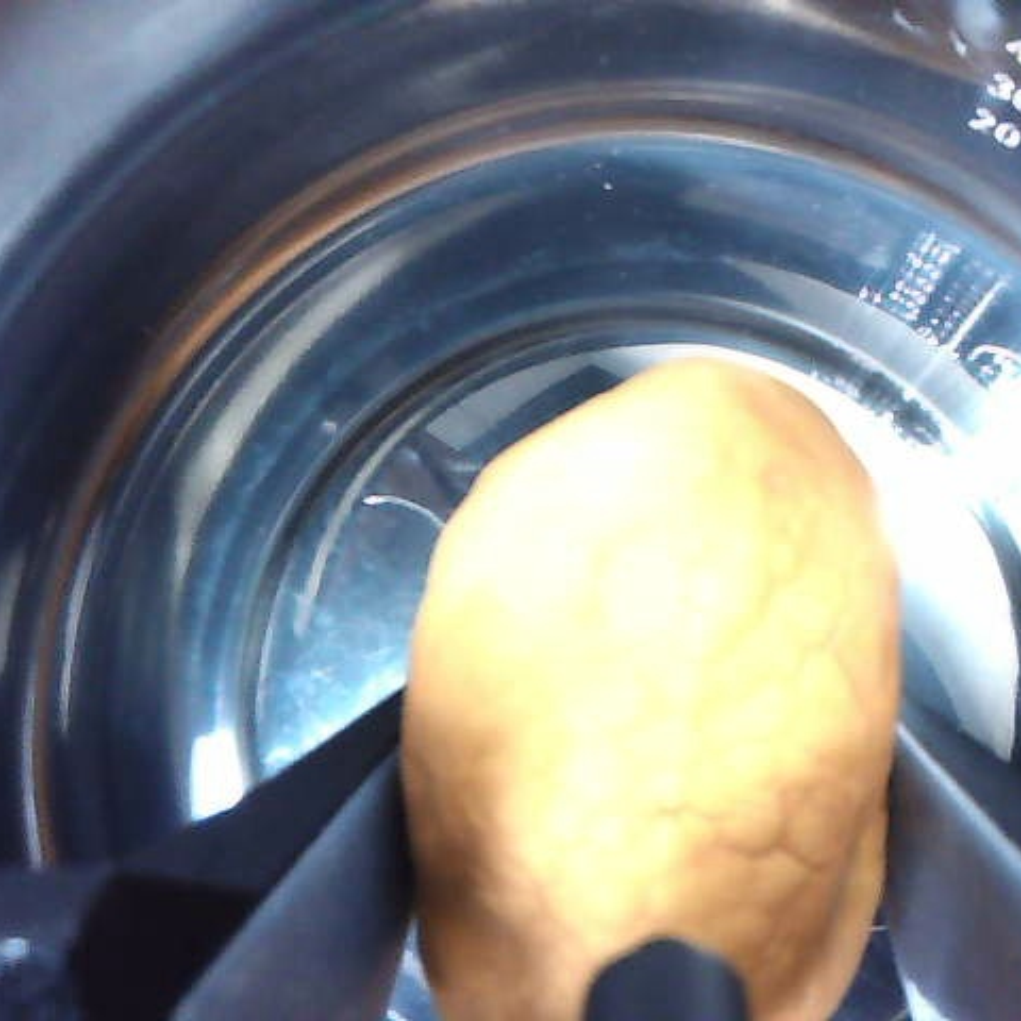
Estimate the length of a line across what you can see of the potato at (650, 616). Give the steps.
Actual span ~ 5.7 cm
Edges: (650, 369), (650, 939)
Apparent span = 939 - 369 = 570 px
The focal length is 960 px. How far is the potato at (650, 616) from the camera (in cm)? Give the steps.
Depth = focal length * actual span / apparent span = 960 * 5.7 / 570 = 9.6 cm
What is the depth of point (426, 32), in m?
0.128
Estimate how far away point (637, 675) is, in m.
0.091
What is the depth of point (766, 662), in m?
0.093
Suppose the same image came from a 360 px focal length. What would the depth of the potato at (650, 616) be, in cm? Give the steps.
Depth = focal length * actual span / apparent span = 360 * 5.7 / 570 = 3.6 cm
